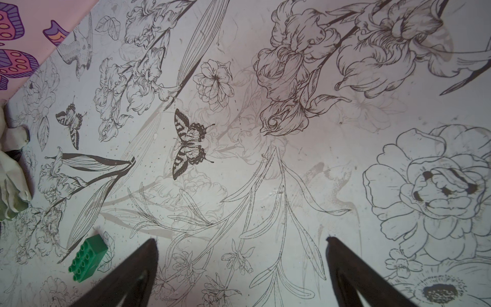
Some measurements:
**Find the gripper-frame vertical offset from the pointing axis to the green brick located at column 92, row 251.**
down by 16.5 centimetres

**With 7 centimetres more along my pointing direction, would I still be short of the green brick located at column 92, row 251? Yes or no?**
yes

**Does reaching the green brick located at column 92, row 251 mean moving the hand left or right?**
left

